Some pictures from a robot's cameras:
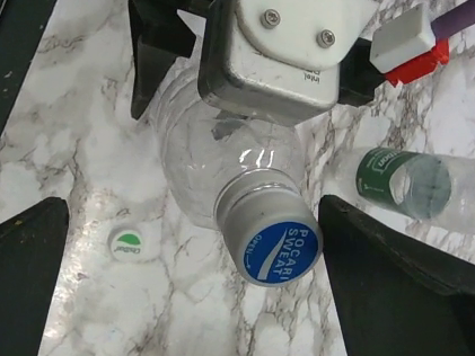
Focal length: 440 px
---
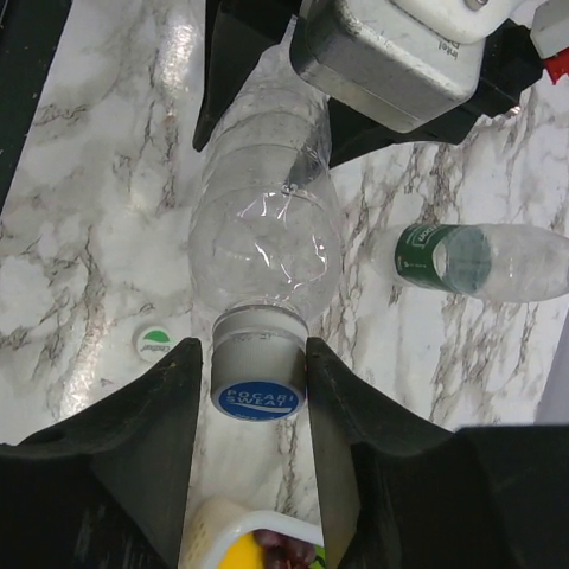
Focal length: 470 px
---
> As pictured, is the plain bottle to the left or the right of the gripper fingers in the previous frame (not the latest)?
Right.
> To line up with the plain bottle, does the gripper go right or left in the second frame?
Right.
